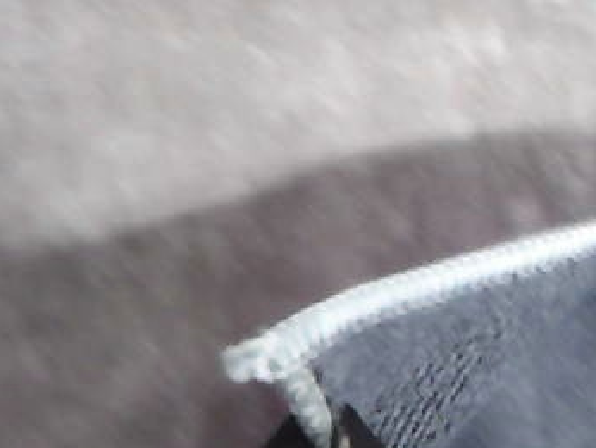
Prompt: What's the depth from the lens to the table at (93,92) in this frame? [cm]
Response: 13.6

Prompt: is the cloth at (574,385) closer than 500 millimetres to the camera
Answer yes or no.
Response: Yes

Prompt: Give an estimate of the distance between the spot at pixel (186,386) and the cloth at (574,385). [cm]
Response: 11.5

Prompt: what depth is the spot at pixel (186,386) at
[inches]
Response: 5.5

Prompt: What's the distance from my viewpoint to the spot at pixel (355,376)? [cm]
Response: 14.4

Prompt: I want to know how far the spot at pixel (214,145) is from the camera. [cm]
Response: 14.8

